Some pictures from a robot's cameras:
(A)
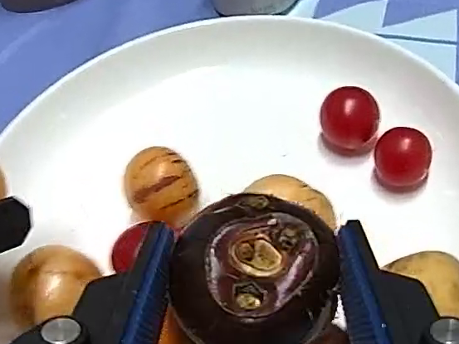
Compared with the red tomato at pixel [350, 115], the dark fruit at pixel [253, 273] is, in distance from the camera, closer.
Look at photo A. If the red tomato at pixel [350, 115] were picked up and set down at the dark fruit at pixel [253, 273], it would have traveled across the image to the left.
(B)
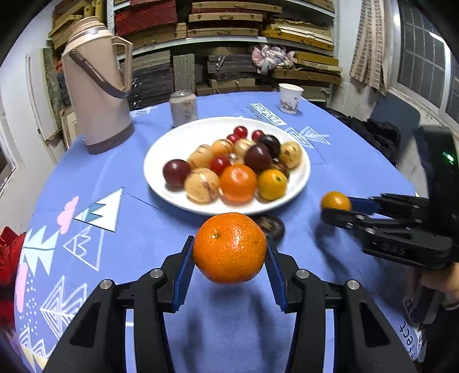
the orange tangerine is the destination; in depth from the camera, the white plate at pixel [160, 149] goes closer
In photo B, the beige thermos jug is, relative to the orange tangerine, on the left.
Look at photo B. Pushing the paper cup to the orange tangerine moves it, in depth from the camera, closer
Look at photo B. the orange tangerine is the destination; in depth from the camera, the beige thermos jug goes closer
